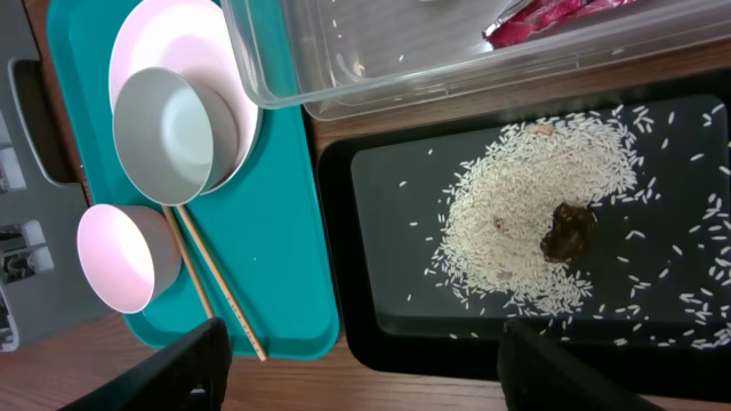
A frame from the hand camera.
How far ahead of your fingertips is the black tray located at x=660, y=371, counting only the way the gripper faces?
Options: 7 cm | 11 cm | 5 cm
11 cm
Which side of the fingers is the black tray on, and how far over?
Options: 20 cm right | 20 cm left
20 cm right
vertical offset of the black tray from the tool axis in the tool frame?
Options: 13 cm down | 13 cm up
13 cm down
